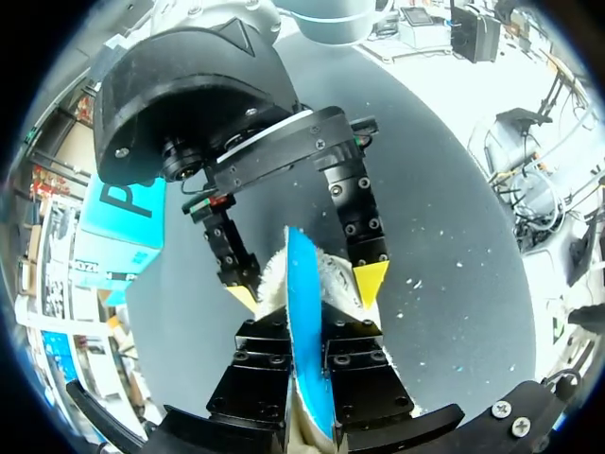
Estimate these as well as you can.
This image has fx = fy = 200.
> Can you tell me whether the spot at pixel <302, 191> or the spot at pixel <190, 236> is closer to the camera?
the spot at pixel <302, 191>
> Can you tell me whether the spot at pixel <156, 323> or the spot at pixel <216, 293> is closer to the camera?
the spot at pixel <216, 293>
> Give me the depth of the spot at pixel <172, 334>.
22.0 centimeters
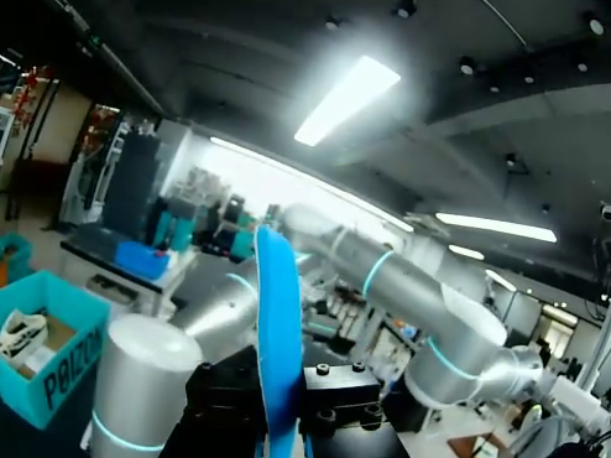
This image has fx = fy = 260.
> Can you tell me whether the spot at pixel <432, 176> or the spot at pixel <176, 250> is closer to the camera?
the spot at pixel <176, 250>
> Can you tell me whether the spot at pixel <165, 291> or the spot at pixel <79, 107> is closer to the camera?
the spot at pixel <165, 291>
> Give me the depth of the spot at pixel <375, 66>.
146.4 centimeters
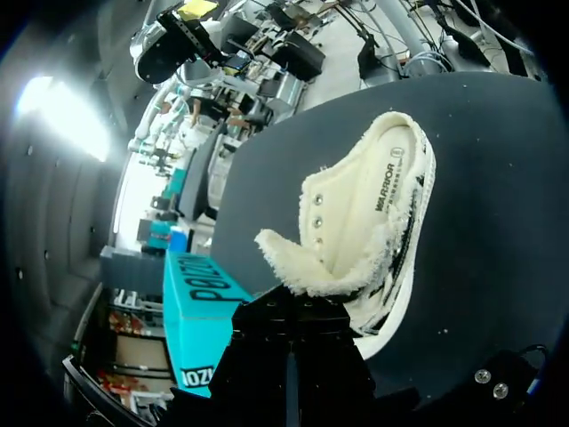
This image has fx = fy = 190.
> Can you tell me whether the spot at pixel <176, 89> or the printed insole at pixel <384, 182> is closer to the camera?
the printed insole at pixel <384, 182>
> Can you tell me whether the spot at pixel <223, 145> or the spot at pixel <272, 222> is closer to the camera?
the spot at pixel <272, 222>
> Give me the depth of the spot at pixel <368, 107>.
23.4 centimeters
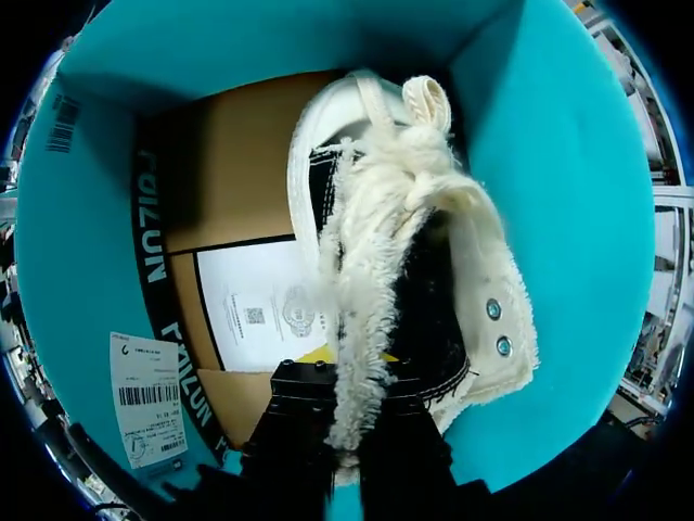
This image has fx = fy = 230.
> Can you tell me whether the white printed sheet at pixel <260, 304> or the spot at pixel <309, 228> is closer to the camera?
the spot at pixel <309, 228>
> Can you tell me whether the spot at pixel <310, 206> or the spot at pixel <336, 79> is closer to the camera?
the spot at pixel <310, 206>
> Give me the depth of the spot at pixel <281, 106>.
14.8 centimeters
